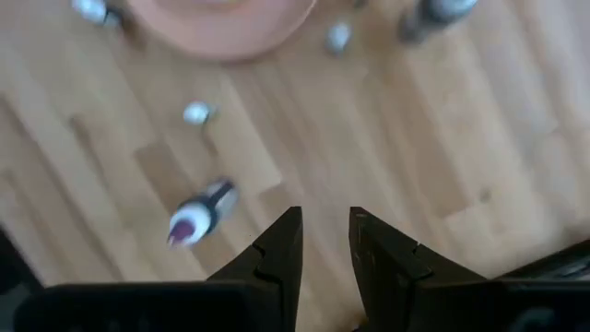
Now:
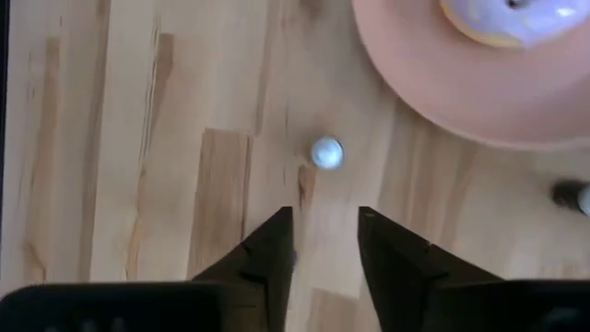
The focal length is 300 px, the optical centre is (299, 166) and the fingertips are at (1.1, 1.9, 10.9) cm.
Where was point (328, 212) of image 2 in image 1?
[234, 151]
